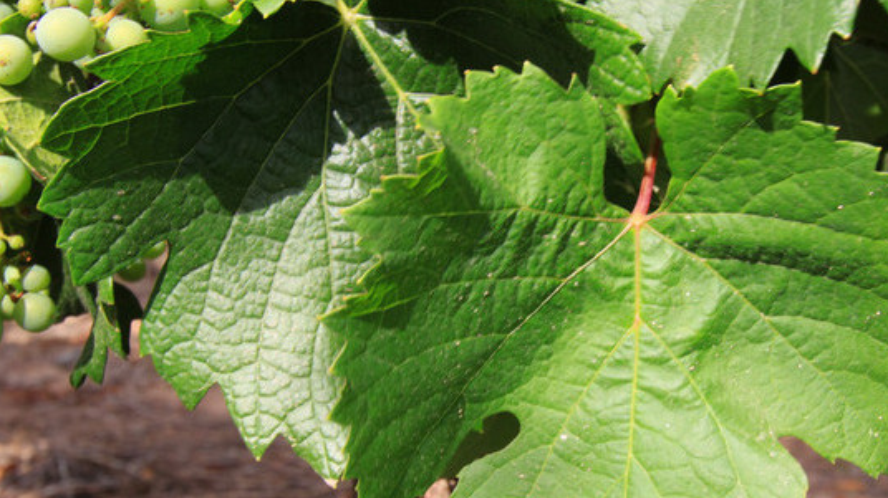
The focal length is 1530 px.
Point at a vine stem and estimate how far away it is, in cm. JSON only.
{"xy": [646, 182], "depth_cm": 35.9}
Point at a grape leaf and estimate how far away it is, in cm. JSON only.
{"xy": [632, 349], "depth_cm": 35.8}
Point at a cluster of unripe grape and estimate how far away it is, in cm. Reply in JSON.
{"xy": [2, 32], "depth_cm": 36.6}
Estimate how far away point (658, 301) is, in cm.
35.8
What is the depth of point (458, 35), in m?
0.359
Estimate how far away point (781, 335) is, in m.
0.353
